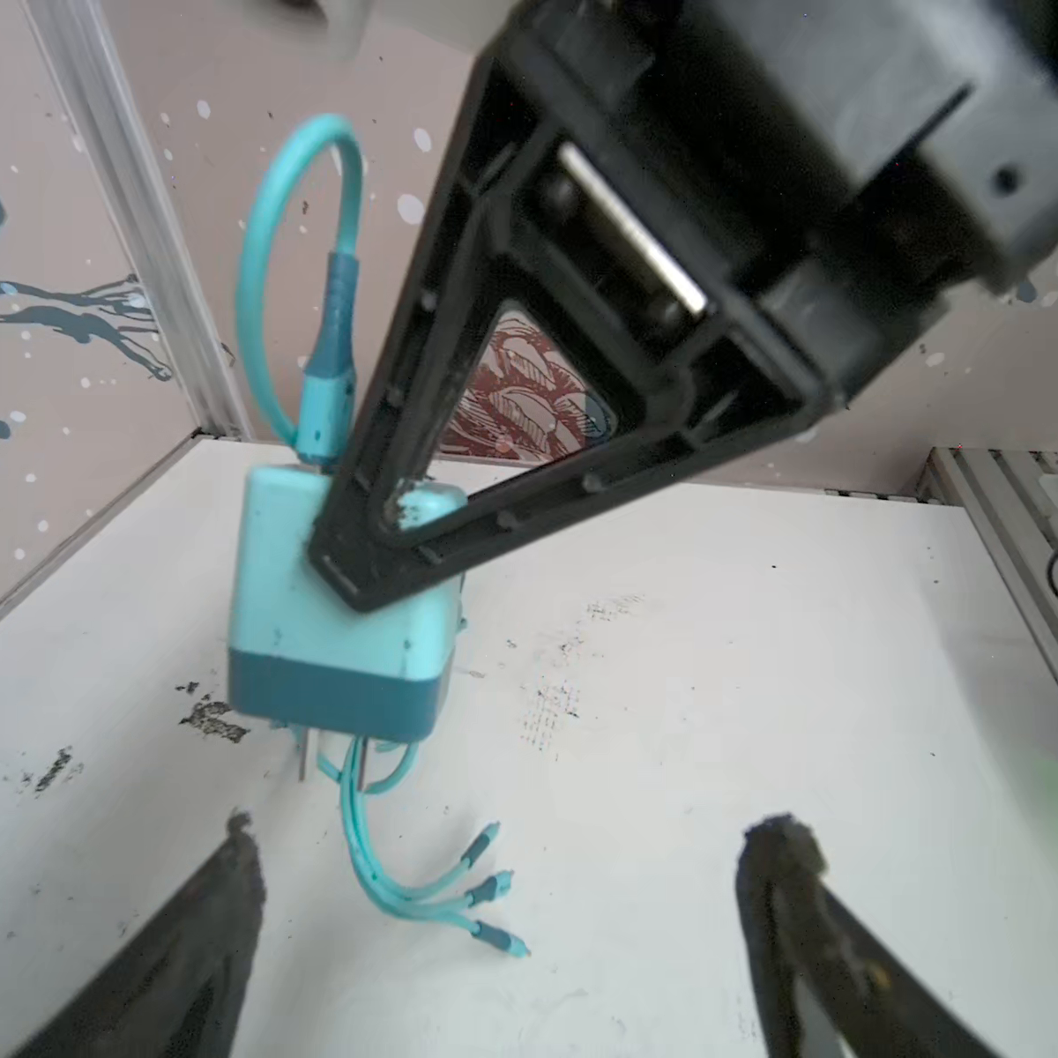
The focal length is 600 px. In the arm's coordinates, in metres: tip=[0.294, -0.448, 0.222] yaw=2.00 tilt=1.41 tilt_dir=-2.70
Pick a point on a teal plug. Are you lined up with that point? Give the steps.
Teal plug: at (328, 640)
Spot straight below the gripper: below the image
Gap right in the image ≈ -0.027 m
Gap up in the image ≈ 0.029 m
Image right, in the arm's axes = (cos(yaw), sin(yaw)) = (cos(2.00), sin(2.00)) = (-0.416, 0.909)
Image up, in the arm's axes = (-sin(yaw), cos(yaw)) = (-0.909, -0.416)
Move = gap right × image right + gap up × image up = -0.027 × (-0.416, 0.909) + 0.029 × (-0.909, -0.416) = (-0.015, -0.037) m
New position = tip + move = (0.294, -0.448) + (-0.015, -0.037) = (0.279, -0.485) m
Distance to move = √((-0.015)² + (-0.037)²) = 0.040 m
Lined up (within 0.02 m)? 0.040 ≥ 0.02, so no
